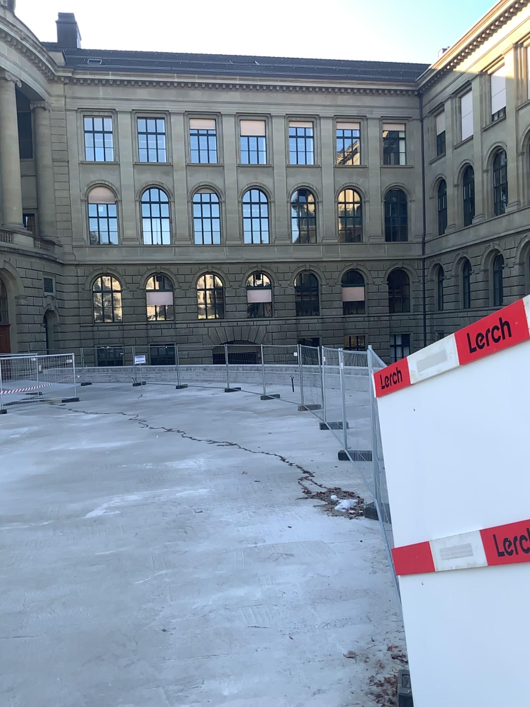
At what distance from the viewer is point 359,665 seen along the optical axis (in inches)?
157

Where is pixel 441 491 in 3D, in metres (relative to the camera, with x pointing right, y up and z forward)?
(0.86, -0.70, 2.82)

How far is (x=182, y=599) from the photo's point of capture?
495 centimetres

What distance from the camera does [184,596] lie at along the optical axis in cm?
498

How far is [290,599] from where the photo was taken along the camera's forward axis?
192 inches

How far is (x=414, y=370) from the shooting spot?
297 cm

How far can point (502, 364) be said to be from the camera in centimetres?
231

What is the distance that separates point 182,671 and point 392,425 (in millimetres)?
2285

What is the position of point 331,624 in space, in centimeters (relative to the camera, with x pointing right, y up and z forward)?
(52, -213, 449)

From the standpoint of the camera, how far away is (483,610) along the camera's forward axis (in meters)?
2.48

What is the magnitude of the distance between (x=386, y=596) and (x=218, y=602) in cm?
140

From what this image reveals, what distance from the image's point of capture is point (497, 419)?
2.36 m

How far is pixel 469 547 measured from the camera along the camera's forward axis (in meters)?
2.58

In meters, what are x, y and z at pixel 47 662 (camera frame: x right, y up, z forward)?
(-1.52, -2.22, 4.12)
